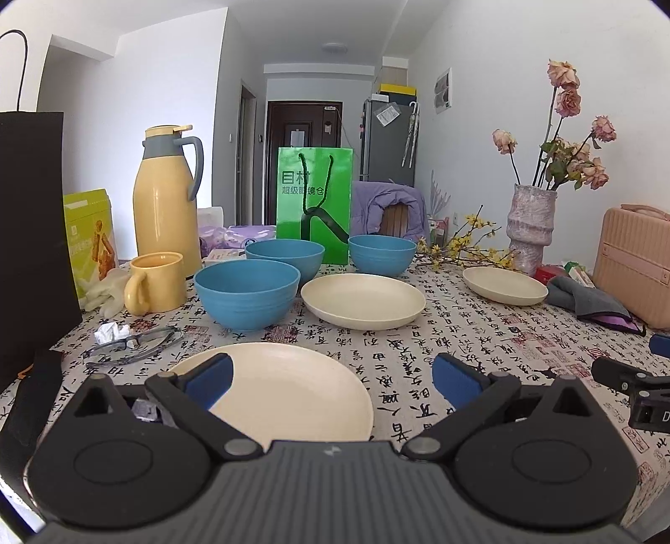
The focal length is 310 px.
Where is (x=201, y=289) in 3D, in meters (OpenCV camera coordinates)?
(-0.164, 0.013, 0.366)

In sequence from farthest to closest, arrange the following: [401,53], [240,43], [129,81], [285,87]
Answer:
1. [285,87]
2. [401,53]
3. [240,43]
4. [129,81]

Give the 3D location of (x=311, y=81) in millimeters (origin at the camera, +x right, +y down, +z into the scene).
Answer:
(-349, -3146, 4276)

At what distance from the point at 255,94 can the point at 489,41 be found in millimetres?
3398

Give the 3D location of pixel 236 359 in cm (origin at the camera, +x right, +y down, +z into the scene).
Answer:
(-10.5, 8.7, 31.9)

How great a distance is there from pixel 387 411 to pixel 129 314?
0.41 meters

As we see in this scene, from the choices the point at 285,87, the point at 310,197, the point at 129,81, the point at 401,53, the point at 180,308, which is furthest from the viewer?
the point at 285,87

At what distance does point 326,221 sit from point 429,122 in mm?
2461

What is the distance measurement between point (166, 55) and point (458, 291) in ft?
11.08

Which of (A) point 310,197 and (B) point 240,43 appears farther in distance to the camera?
(B) point 240,43

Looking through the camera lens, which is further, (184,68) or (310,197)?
(184,68)

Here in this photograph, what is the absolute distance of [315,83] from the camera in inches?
168.84

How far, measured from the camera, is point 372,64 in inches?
147.37

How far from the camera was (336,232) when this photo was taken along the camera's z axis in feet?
2.36

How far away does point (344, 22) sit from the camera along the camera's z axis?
8.268 feet

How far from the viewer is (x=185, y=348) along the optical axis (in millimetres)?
358

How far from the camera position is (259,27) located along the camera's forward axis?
260.5cm

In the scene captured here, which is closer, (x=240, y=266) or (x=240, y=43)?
(x=240, y=266)

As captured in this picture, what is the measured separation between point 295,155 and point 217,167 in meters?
2.49

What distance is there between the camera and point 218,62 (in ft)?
7.48

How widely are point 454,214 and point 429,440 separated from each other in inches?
89.85

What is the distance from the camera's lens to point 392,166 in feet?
10.23

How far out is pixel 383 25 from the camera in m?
2.49
